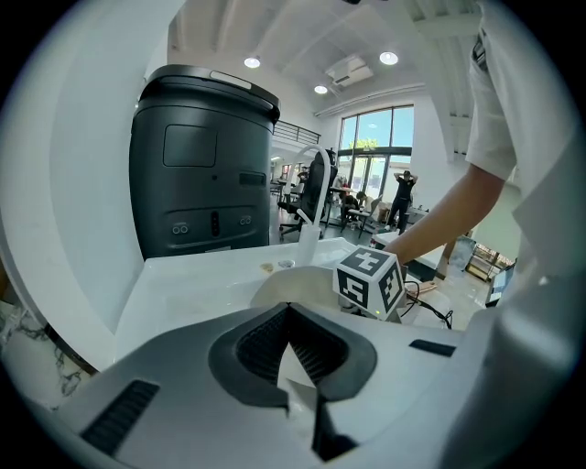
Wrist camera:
Less than 300 cm from the camera: is that where the spot at 318,163 is? True or false? -> True
Less than 80 cm from the camera: is that where the spot at 323,256 is? True or false? -> True
Less than 40 cm from the camera: is that where the spot at 239,304 is? True or false? -> True
Less than 100 cm from the camera: is that where the spot at 302,201 is? True or false? -> False
Less than 30 cm from the camera: is that where the spot at 266,151 is? True or false? -> False
Less than 220 cm from the camera: is that where the spot at 373,116 is? True or false? -> False
In this picture, how far from the camera is the spot at 327,234? (Unit: centimetres) A rough figure will do. -> 222 cm
